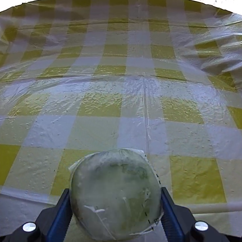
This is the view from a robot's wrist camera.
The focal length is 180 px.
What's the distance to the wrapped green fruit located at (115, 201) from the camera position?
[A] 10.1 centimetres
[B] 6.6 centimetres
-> A
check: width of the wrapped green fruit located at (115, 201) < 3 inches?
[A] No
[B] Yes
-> B
